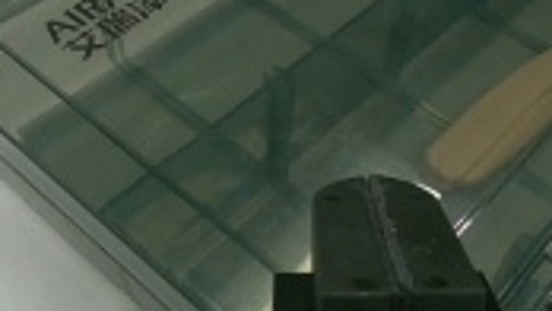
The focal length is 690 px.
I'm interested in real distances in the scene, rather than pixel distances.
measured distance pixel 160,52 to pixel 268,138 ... 6.0 centimeters.
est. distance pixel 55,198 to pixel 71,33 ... 6.5 centimeters.
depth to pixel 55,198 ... 14.1 centimeters.
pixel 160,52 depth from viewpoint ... 21.2 centimeters.
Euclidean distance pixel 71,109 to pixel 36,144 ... 1.5 centimeters.
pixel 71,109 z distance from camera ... 19.6 centimeters.
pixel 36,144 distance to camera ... 18.8 centimeters.
